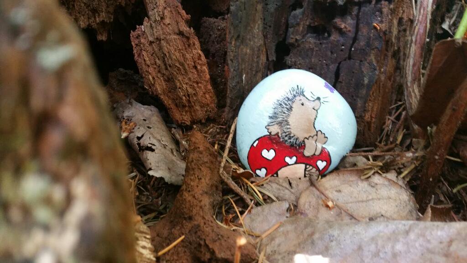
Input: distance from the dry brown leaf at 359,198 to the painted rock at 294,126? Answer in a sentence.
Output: It's about 50 millimeters.
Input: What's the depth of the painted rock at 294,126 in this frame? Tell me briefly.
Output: Depth: 277 millimeters.
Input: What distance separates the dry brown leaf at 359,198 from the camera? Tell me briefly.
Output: Somewhere near 258 millimeters.
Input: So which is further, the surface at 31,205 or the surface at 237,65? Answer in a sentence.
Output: The more distant is the surface at 237,65.
